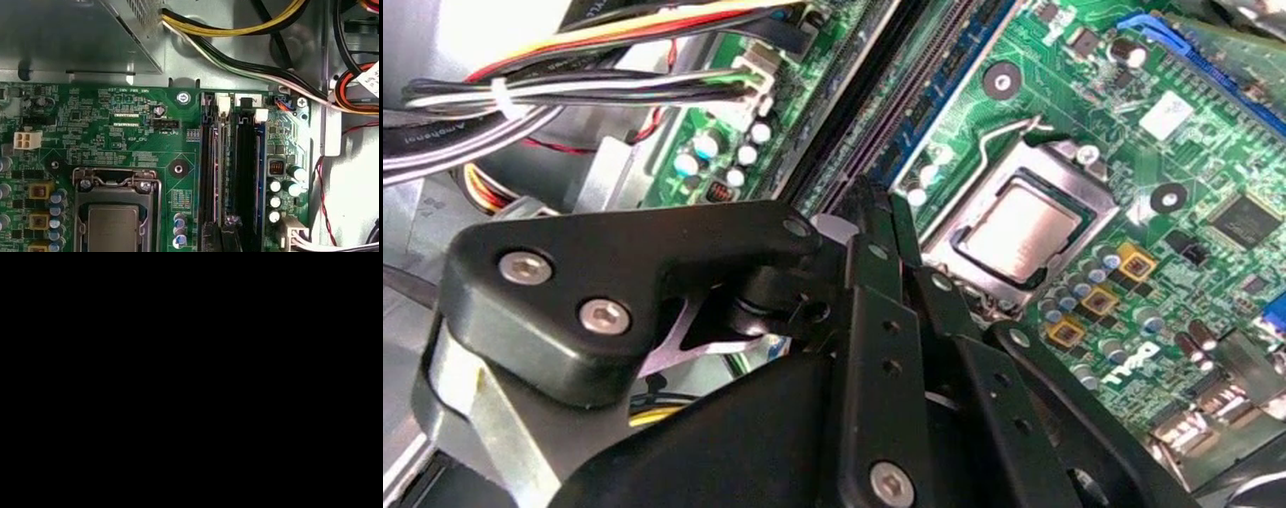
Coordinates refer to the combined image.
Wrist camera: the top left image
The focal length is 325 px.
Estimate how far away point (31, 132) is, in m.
0.186
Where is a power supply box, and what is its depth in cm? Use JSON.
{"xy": [37, 0], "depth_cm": 7.1}
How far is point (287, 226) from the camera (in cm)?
17.8
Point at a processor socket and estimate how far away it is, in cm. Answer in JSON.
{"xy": [116, 224], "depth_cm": 19.1}
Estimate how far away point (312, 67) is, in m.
0.210
